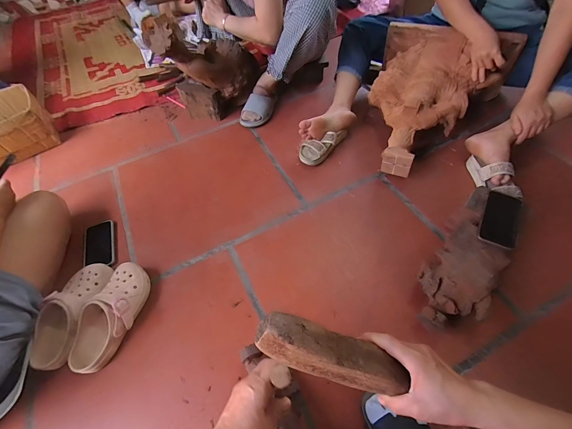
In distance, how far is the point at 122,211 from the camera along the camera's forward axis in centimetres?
88.9

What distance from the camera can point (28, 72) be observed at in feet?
4.804

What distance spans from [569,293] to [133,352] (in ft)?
3.450

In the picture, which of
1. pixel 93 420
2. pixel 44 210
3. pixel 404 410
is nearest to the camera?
pixel 404 410

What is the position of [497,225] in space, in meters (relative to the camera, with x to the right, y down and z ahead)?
(0.535, 0.027, 0.703)

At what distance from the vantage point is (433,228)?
75.1cm

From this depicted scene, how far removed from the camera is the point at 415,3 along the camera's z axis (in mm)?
1333

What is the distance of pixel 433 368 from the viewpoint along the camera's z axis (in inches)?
12.87

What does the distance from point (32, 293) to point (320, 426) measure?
0.721 metres

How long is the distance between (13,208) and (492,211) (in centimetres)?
121.3

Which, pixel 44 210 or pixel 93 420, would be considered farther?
pixel 44 210

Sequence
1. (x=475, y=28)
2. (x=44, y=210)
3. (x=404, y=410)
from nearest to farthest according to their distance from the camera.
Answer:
1. (x=404, y=410)
2. (x=44, y=210)
3. (x=475, y=28)

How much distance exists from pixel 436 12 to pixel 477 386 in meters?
1.223

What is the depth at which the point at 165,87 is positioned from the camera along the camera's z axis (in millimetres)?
1292

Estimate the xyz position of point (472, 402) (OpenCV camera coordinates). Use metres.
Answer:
(0.208, 0.209, 0.309)

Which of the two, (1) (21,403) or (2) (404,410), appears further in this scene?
(1) (21,403)

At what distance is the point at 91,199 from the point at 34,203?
0.620ft

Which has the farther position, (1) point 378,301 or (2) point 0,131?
(2) point 0,131

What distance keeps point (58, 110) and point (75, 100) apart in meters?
0.092

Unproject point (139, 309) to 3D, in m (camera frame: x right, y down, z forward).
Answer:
(-0.363, 0.236, 0.688)

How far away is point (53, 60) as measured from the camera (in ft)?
5.054

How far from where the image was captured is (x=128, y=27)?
1695 mm

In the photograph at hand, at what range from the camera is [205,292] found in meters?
0.714
